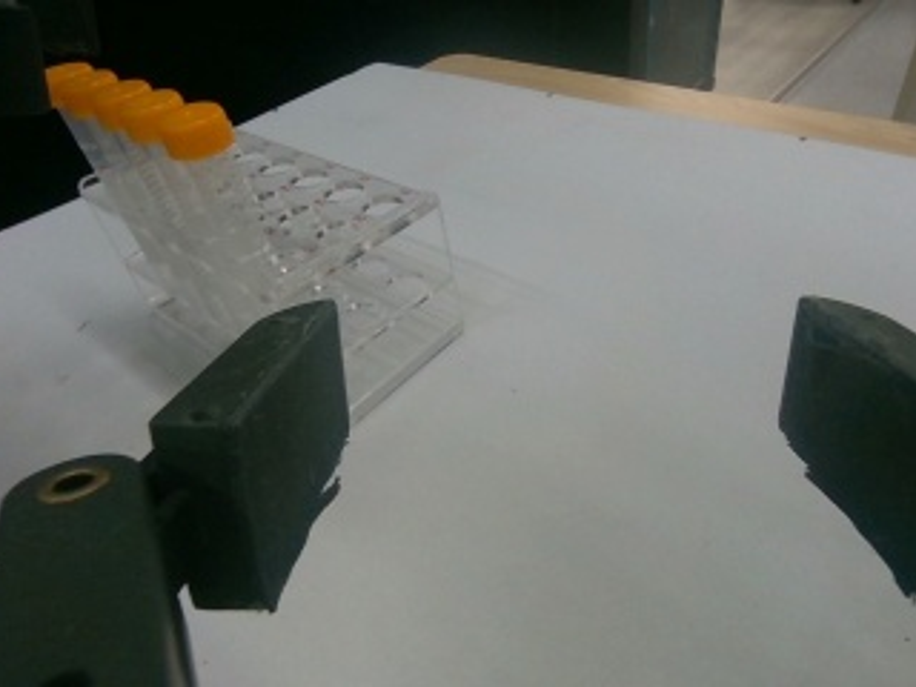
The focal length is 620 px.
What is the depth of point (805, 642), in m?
0.18
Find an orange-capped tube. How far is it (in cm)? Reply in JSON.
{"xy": [110, 98], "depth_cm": 22.0}
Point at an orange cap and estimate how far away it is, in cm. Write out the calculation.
Location: (193, 130)
Opposite edges: (163, 142), (226, 121)
Apparent size = sqrt((226 - 163)**2 + (142 - 121)**2) = 66 px
Physical size ~ 2.0 cm
Distance from the camera = focal length * physical size / apparent size = 620 * 2.0 / 66 = 18.8 cm
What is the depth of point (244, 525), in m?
0.07
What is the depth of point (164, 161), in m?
0.22
